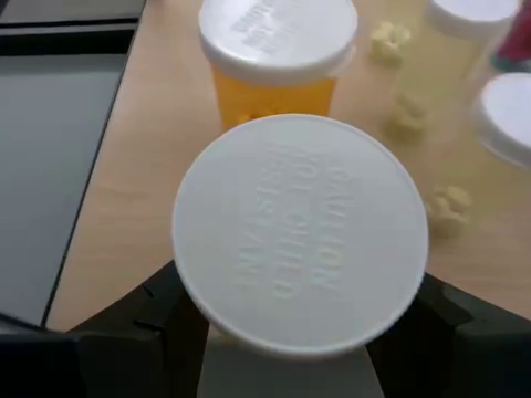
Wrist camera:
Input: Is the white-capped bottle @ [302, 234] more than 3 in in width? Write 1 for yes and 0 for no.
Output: 0
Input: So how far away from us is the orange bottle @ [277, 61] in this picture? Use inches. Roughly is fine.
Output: Estimated at 4 in.
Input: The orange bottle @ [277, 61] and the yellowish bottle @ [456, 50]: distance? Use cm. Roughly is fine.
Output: 6 cm or so.
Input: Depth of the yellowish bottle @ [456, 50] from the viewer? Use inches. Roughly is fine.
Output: Roughly 5 in.
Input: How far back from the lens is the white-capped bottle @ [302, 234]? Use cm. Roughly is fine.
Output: It's 6 cm away.
